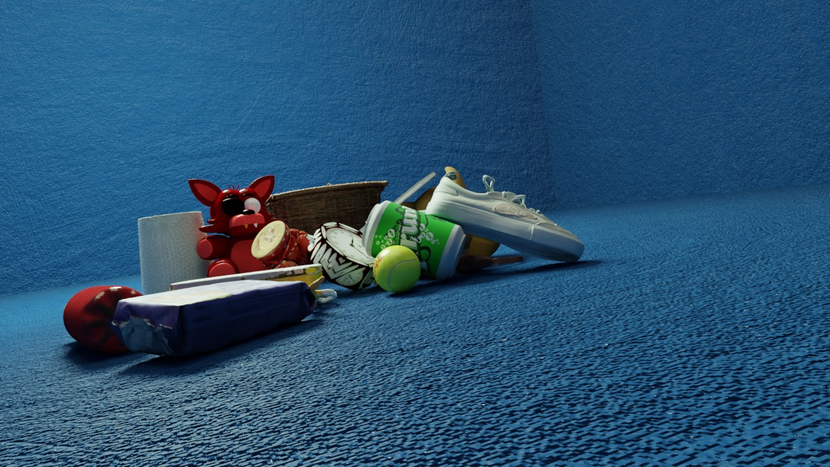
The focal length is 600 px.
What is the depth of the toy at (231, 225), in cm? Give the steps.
Edges: (208, 181), (208, 277)
Real size across the line of sight ~ 16.8 cm
Apparent size = 277 - 181 = 96 px
Depth = focal length * real size / apparent size = 600 * 16.8 / 96 = 105.0 cm
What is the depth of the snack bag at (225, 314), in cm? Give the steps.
Edges: (115, 332), (316, 299)
Real size across the line of sight ~ 21.8 cm
Apparent size = sqrt((316 - 115)**2 + (332 - 299)**2) = 204 px
Depth = focal length * real size / apparent size = 600 * 21.8 / 204 = 64.1 cm
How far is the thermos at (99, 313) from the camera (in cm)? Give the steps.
Edges: (73, 295), (141, 295)
Real size across the line of sight ~ 8.2 cm
Apparent size = 141 - 73 = 68 px
Depth = focal length * real size / apparent size = 600 * 8.2 / 68 = 72.4 cm
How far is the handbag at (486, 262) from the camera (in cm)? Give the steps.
Edges: (458, 261), (523, 261)
Real size across the line of sight ~ 10.6 cm
Apparent size = 523 - 458 = 65 px
Depth = focal length * real size / apparent size = 600 * 10.6 / 65 = 97.8 cm
